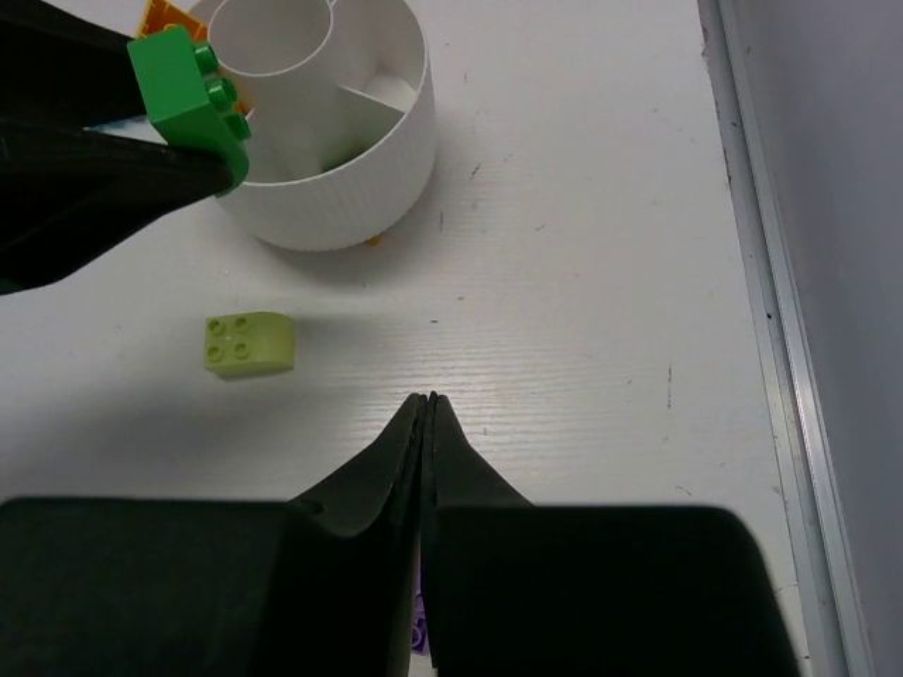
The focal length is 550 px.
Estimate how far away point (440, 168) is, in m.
0.373
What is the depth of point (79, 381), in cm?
34.0
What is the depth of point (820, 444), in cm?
32.0
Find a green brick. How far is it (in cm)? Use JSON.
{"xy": [189, 102], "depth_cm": 16.6}
